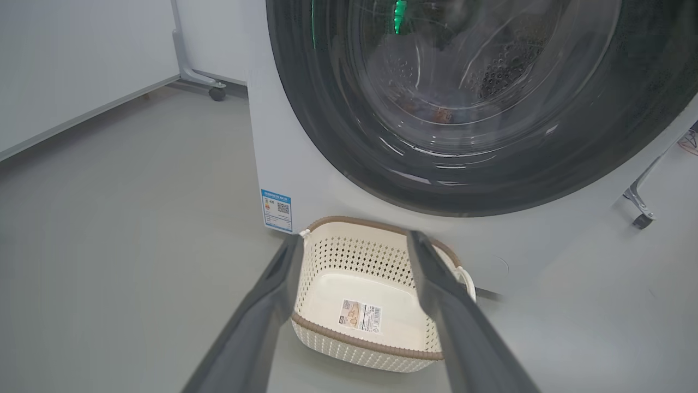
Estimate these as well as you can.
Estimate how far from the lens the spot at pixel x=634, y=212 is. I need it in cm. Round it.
About 90 cm.
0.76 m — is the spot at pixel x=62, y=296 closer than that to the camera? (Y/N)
Y
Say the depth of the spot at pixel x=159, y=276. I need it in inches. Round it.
That's 18 in.
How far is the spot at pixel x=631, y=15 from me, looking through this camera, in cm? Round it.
About 24 cm from the camera.
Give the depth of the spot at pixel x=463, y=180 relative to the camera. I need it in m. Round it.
Depth: 0.40 m.
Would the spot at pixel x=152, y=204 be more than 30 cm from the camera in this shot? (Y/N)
Y
